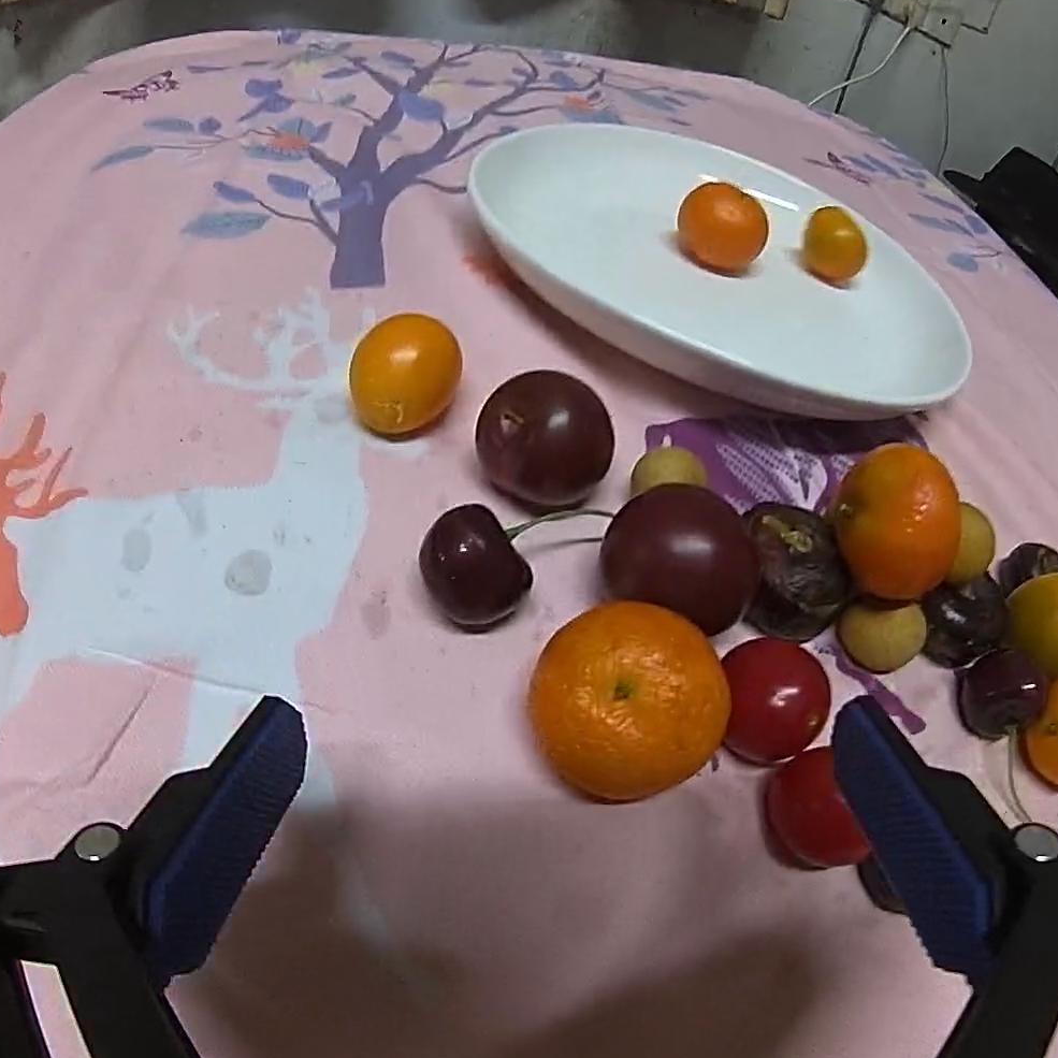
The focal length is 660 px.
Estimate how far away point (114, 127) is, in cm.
31.0
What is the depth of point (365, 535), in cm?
17.8
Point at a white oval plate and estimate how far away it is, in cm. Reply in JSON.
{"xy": [578, 206], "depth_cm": 31.8}
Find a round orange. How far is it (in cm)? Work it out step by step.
Location: (626, 691)
Opposite edges: (536, 734), (720, 663)
Apparent size = √((720 - 536)² + (734 - 663)²) = 197 px
Actual size ≈ 4.2 cm
Distance = focal length × actual size / apparent size = 660 × 4.2 / 197 = 14.1 cm
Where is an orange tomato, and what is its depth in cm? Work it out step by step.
Location: (405, 366)
Opposite edges: (349, 374), (460, 374)
Apparent size = 460 - 349 = 111 px
Actual size ≈ 3.4 cm
Distance = focal length × actual size / apparent size = 660 × 3.4 / 111 = 20.2 cm
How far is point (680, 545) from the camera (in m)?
0.158
